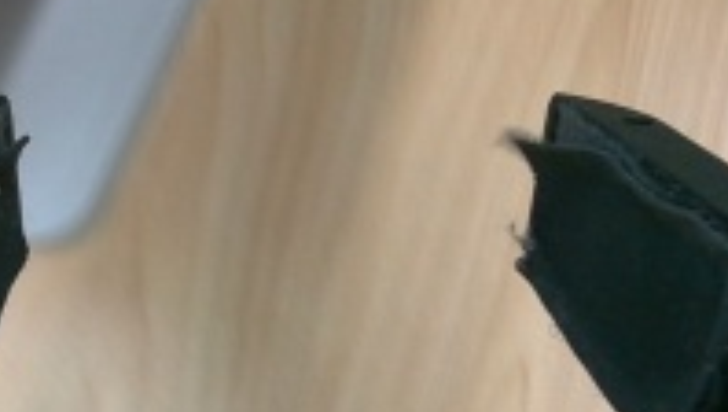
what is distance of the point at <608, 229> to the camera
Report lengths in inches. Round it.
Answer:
4 inches from the camera.
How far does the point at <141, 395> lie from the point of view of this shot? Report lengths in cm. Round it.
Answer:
About 25 centimeters from the camera.
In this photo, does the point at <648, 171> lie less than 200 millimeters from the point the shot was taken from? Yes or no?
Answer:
yes
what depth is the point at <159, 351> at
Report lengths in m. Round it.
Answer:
Roughly 0.26 meters.
